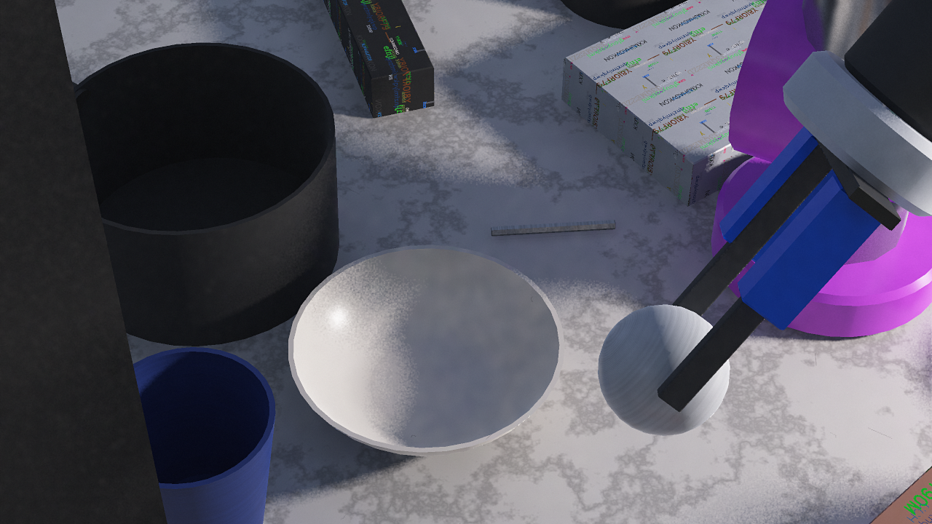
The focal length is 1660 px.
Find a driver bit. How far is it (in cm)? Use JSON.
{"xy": [553, 228], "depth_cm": 104.4}
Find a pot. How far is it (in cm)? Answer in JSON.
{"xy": [210, 171], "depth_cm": 108.1}
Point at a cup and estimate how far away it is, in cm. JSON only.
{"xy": [208, 434], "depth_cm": 89.2}
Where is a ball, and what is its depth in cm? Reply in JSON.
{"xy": [650, 364], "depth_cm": 67.2}
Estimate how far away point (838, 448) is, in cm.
92.8
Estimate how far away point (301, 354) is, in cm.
93.3
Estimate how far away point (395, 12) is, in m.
1.150
